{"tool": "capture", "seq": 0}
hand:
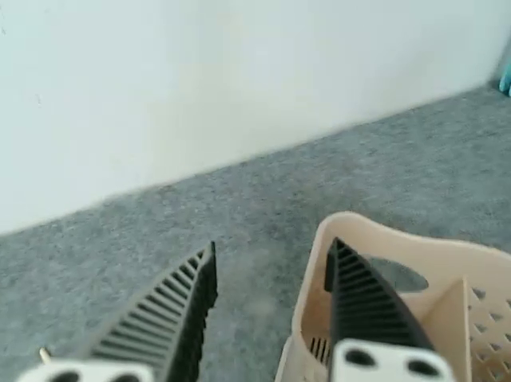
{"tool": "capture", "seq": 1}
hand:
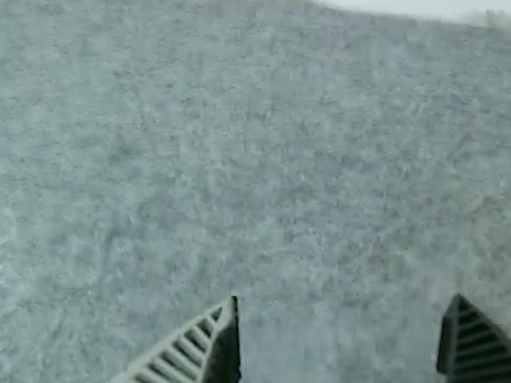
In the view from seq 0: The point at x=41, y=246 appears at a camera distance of 38 centimetres.
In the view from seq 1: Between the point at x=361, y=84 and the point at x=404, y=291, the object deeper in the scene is the point at x=361, y=84.
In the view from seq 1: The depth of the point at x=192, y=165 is 28 centimetres.
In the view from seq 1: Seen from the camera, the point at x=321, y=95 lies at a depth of 31 centimetres.
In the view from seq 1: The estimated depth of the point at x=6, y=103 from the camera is 32 centimetres.
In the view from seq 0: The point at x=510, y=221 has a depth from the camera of 38 centimetres.
